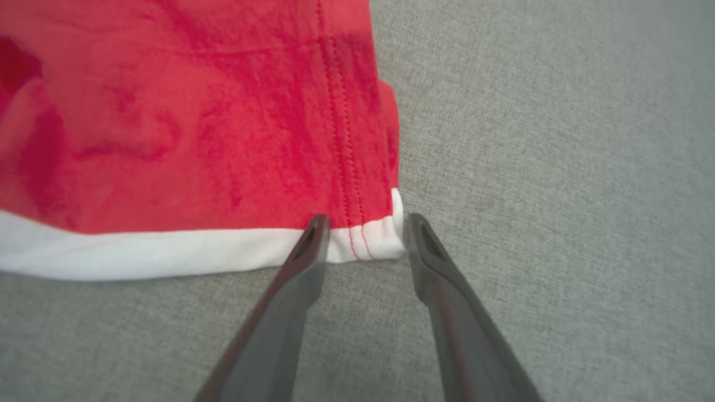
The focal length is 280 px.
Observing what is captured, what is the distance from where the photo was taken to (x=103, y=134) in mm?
92

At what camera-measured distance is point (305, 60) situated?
104mm

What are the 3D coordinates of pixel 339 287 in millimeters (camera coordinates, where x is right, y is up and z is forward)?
(-6, -31, 96)

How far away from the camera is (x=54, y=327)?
0.270 ft

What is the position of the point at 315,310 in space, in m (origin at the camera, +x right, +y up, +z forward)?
(-0.014, -0.038, 0.094)

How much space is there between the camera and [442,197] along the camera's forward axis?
0.361ft

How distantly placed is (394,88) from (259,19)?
0.060 m

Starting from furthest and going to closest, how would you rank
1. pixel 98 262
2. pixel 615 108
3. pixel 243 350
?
pixel 615 108 → pixel 98 262 → pixel 243 350

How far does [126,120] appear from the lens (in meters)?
0.095

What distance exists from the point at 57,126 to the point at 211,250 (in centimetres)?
6.8

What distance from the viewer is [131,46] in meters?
0.101

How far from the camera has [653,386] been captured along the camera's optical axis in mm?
107

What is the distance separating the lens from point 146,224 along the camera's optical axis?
92mm

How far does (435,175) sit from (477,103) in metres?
0.044

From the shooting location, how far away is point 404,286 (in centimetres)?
10.0

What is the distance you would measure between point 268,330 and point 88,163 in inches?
3.45

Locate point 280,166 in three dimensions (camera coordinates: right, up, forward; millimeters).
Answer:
(-29, 13, 104)

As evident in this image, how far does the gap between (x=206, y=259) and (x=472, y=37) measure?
0.158 meters

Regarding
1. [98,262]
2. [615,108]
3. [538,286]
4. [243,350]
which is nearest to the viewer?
[243,350]

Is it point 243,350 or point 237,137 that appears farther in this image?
point 237,137

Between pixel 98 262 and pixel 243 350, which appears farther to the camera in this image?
pixel 98 262

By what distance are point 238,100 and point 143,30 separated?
1.84 inches
